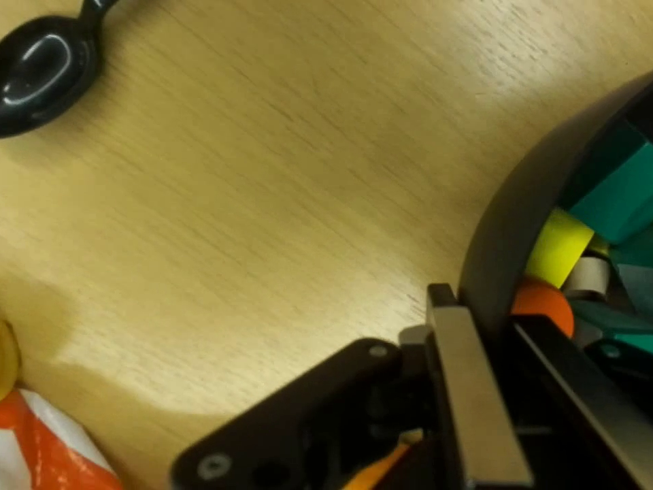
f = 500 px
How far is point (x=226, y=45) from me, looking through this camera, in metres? 0.211 metres
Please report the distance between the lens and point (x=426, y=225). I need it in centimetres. 22.3 centimetres
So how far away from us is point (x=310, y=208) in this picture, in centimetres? 22.6 centimetres
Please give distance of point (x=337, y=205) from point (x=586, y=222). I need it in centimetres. 10.3 centimetres
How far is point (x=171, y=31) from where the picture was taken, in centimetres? 21.1 centimetres
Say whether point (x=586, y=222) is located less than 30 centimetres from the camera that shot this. yes
